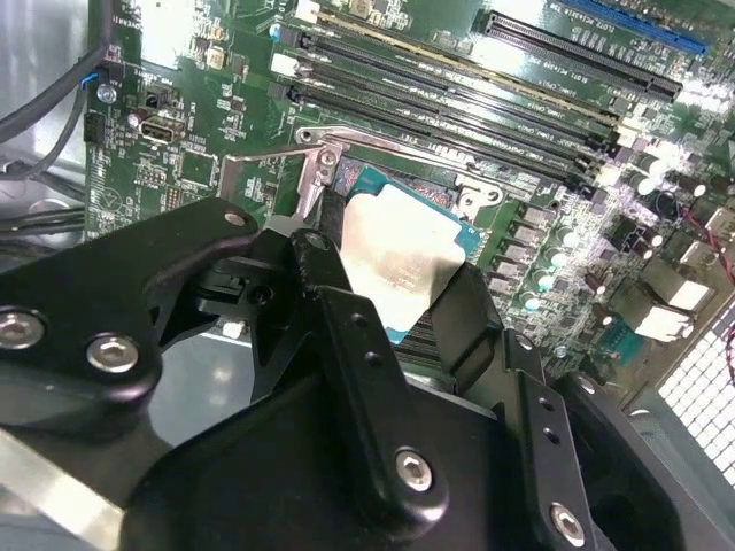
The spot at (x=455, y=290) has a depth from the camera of 6 inches.
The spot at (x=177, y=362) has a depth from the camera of 9 inches.
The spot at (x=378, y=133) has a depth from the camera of 8 inches.
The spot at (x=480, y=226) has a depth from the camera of 9 inches.
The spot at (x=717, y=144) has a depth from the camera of 8 inches.
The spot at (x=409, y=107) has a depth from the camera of 8 inches.
